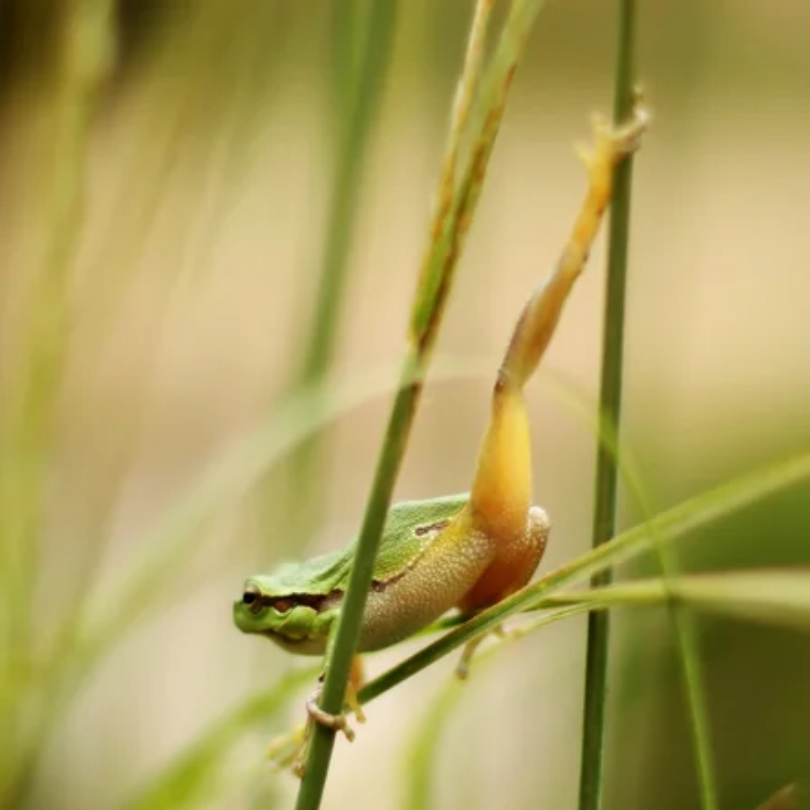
From the look of it, the green tree frog at (468, 522) is 210 millimeters from the camera.
The image puts the spot at pixel (35, 684) at a depth of 211 millimeters.
The camera's distance to the spot at pixel (692, 26) is greater than its distance to the spot at pixel (481, 569) by 57 millimeters.
In this image, the depth of the spot at pixel (205, 2) is roughly 248 millimeters.
